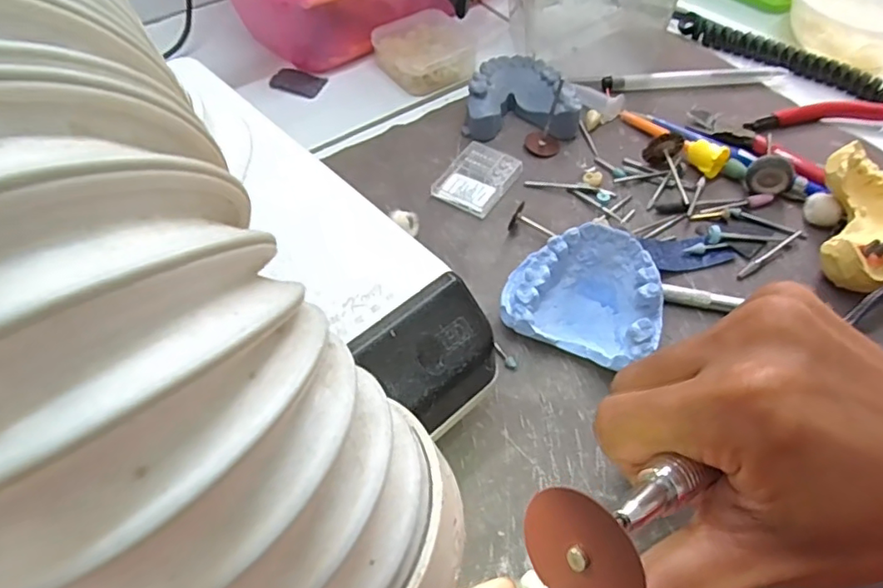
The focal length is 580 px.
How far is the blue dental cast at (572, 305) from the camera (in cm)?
26.2
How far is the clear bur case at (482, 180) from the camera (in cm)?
32.5
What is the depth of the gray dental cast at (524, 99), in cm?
35.4
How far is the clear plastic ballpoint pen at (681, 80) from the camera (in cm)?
38.8
